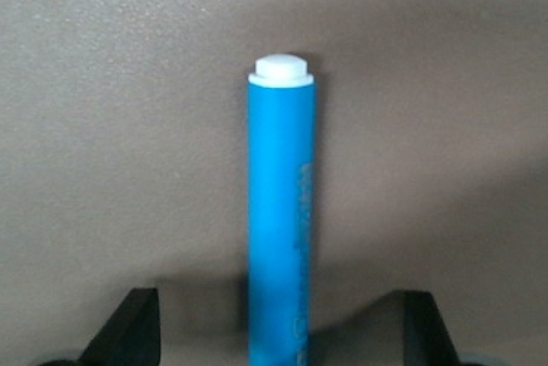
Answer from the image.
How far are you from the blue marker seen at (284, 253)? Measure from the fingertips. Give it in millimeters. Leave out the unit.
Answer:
33
